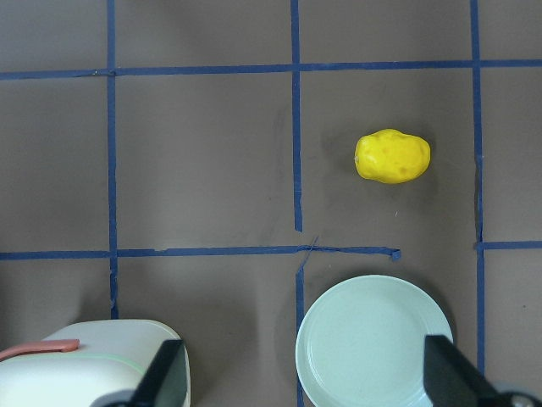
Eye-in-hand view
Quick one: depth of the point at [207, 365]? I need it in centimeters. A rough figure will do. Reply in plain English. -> The depth of the point at [207, 365] is 52 centimeters.
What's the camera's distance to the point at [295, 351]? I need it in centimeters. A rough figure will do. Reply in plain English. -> The point at [295, 351] appears at a camera distance of 52 centimeters.
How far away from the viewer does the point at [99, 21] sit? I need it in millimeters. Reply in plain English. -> In camera coordinates, the point at [99, 21] has a depth of 520 millimeters.
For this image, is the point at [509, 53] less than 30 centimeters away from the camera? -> no
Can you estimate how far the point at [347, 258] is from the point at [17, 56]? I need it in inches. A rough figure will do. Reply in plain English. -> A string stretched from the point at [17, 56] to the point at [347, 258] would measure 20 inches.
